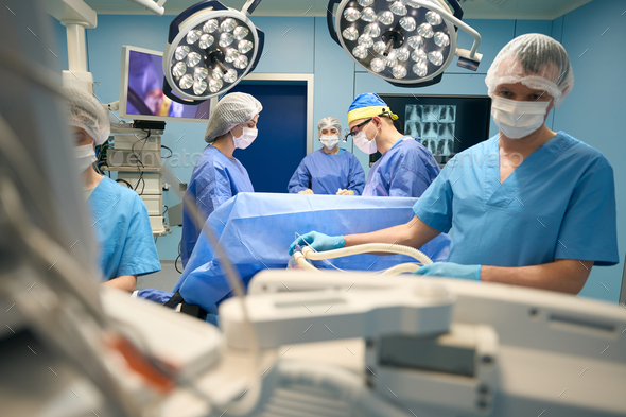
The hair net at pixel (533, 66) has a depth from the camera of 125.2 centimetres.
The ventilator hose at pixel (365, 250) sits 143.6 centimetres from the camera.
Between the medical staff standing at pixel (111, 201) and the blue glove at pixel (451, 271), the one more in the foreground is the blue glove.
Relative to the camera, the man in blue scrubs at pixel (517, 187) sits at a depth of 131.5 centimetres.
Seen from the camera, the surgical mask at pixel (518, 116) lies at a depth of 130.3 centimetres.
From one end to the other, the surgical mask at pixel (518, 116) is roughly 16.1 centimetres.
